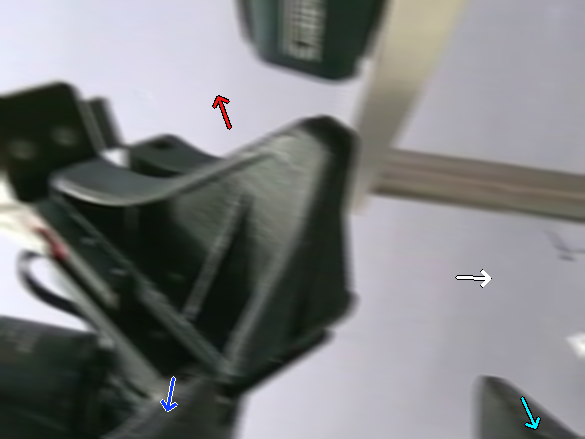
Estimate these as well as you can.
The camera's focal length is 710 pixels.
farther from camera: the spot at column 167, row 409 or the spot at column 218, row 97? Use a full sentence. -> In this photo, of the spot at column 167, row 409 and the spot at column 218, row 97, the more distant one is the spot at column 218, row 97.
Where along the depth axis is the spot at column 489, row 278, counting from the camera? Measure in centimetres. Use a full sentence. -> The range from the camera to the spot at column 489, row 278 is 64.5 centimetres.
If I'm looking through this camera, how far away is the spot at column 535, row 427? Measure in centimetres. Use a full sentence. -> The spot at column 535, row 427 lies at roughly 10.4 centimetres from the camera.
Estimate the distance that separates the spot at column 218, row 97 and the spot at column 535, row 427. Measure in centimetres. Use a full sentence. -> The distance from the spot at column 218, row 97 to the spot at column 535, row 427 is 53.5 centimetres.
